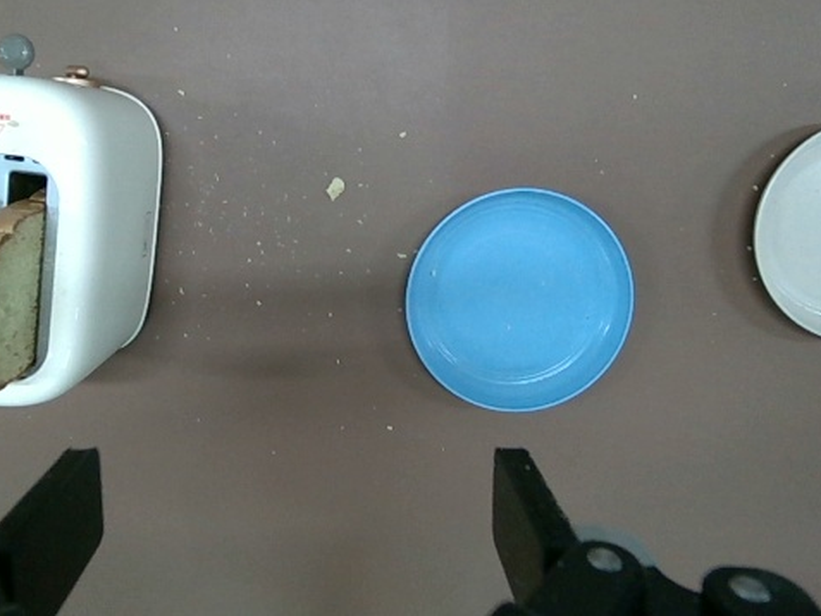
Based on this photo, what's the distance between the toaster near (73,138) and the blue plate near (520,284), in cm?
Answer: 38.9 centimeters
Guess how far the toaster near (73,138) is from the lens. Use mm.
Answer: 429 millimeters
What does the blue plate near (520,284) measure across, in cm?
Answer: 19.7 centimeters
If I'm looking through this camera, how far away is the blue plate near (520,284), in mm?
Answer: 595 millimeters
